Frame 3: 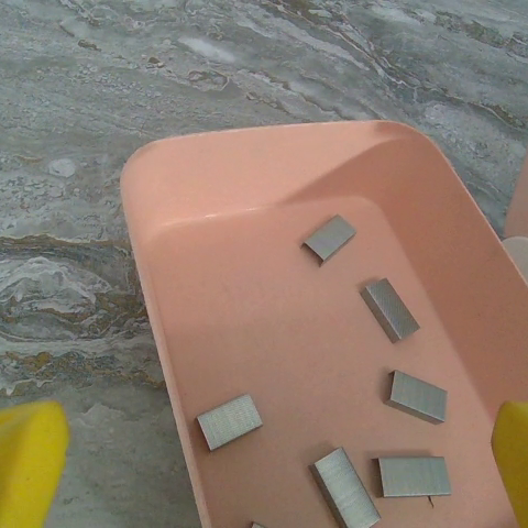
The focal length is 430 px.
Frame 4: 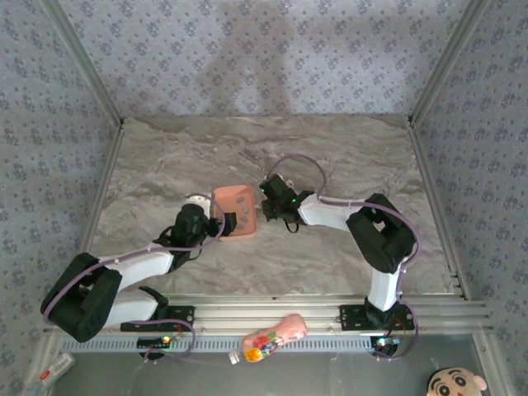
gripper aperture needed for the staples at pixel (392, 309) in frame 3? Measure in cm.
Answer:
about 1.4 centimeters
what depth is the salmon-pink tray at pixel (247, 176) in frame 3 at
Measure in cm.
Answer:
about 17.6 centimeters
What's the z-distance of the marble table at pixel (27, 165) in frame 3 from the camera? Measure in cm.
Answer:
about 18.1 centimeters
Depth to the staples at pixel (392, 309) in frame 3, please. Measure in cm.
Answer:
about 18.3 centimeters
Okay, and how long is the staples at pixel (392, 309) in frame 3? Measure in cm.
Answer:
about 2.7 centimeters
